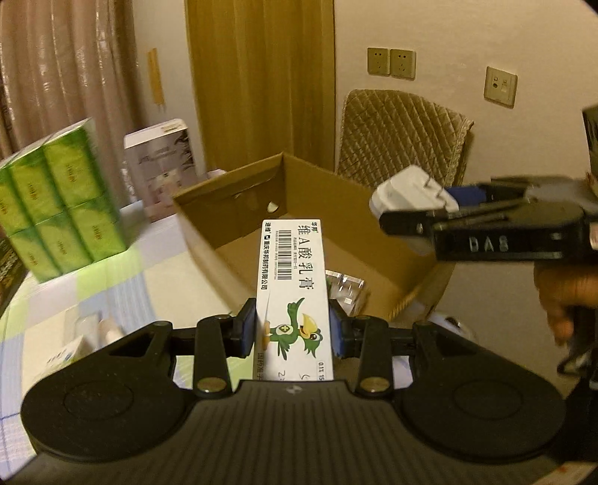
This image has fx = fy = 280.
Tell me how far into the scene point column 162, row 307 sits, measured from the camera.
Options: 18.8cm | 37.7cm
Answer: 37.7cm
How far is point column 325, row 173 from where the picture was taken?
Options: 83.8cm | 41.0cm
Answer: 41.0cm
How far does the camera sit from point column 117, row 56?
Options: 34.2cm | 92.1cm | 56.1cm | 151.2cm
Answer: 92.1cm
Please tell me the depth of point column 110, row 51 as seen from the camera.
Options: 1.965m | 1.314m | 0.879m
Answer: 0.879m
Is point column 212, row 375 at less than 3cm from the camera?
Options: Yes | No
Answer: No
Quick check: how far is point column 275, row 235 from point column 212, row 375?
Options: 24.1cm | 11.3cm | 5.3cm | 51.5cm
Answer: 11.3cm
